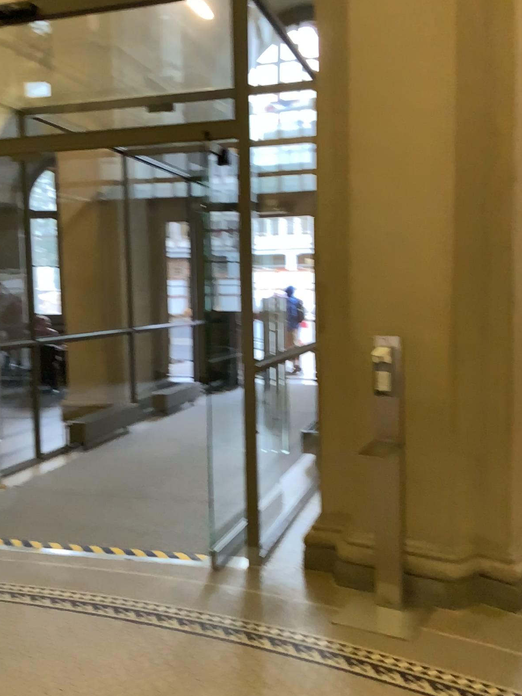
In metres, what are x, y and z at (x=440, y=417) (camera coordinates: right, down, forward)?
(0.90, 0.35, 3.51)

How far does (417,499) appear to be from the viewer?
358 centimetres

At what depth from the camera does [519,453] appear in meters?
3.46

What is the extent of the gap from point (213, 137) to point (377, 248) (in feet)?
3.94

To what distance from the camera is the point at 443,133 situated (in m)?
3.37

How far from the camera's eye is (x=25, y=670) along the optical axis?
2952 millimetres

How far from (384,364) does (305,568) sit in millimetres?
1254

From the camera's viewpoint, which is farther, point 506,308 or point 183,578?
point 183,578

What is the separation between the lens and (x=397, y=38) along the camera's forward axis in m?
3.44

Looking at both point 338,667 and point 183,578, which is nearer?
point 338,667

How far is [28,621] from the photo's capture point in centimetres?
340

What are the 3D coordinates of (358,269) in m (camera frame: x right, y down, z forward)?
(0.51, -0.41, 3.65)

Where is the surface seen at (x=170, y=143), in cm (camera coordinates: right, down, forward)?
(-52, -118, 407)

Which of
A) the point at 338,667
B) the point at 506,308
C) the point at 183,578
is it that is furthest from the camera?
the point at 183,578

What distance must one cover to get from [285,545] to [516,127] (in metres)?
2.64

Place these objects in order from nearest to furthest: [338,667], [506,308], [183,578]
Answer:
[338,667], [506,308], [183,578]

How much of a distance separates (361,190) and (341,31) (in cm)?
82

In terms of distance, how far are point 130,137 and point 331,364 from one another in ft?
5.68

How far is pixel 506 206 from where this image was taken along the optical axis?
3.35 m

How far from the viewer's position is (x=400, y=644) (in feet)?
10.1

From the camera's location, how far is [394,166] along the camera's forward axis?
350 cm

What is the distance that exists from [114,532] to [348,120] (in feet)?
9.52
